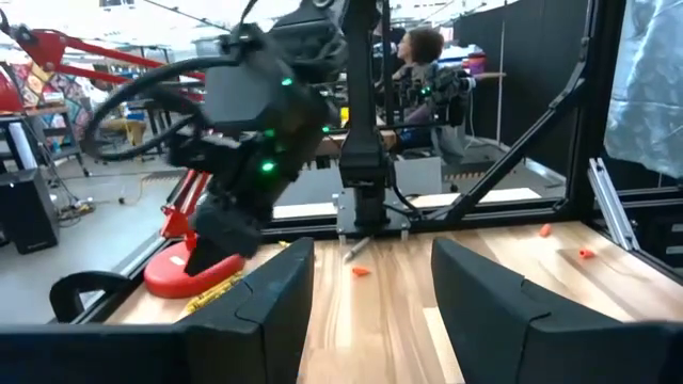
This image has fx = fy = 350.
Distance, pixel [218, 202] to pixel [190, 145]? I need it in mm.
68
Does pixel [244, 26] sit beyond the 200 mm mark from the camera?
Yep.
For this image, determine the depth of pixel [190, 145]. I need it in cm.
29.9
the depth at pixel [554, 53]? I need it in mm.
2824
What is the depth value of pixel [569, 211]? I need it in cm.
59.3
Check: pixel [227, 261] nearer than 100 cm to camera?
Yep.
